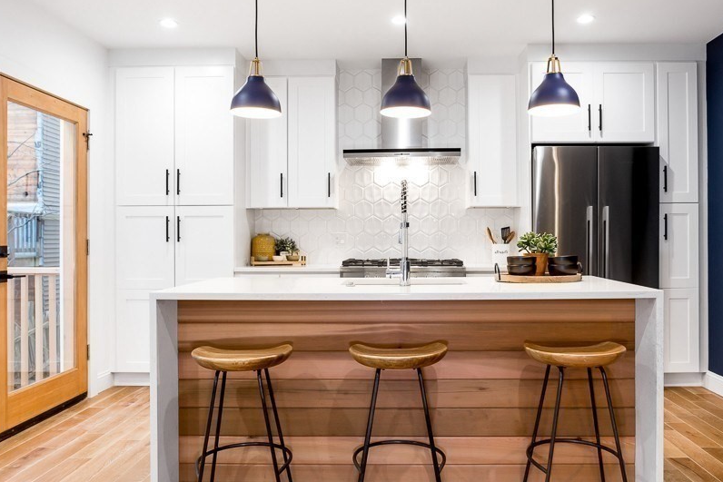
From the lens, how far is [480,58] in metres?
4.63

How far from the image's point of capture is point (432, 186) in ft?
16.5

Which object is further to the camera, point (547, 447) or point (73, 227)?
point (73, 227)

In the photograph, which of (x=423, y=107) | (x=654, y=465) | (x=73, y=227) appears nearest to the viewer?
(x=654, y=465)

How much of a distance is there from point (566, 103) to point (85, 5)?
320cm

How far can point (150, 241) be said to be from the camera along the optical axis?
14.9 feet

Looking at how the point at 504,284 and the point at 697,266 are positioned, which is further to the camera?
the point at 697,266

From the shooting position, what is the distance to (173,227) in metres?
4.54

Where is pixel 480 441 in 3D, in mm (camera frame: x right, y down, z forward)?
(568, 951, 2553)

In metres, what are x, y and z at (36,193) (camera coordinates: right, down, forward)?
(-2.15, -0.31, 3.76)

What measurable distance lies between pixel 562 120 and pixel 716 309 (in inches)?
75.5

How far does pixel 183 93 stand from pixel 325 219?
159 cm

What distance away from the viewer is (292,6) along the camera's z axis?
3731mm

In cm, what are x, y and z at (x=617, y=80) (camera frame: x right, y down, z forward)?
(206, -130, 427)

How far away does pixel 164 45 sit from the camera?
4.52 metres

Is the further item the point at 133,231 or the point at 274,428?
the point at 133,231

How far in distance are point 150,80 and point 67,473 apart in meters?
3.03

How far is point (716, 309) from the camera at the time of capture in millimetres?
4127

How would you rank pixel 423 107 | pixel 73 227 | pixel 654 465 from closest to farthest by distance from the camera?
pixel 654 465 < pixel 423 107 < pixel 73 227

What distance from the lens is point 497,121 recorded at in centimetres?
459

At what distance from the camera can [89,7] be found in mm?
3807

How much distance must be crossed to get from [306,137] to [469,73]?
150cm

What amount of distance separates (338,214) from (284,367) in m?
2.61
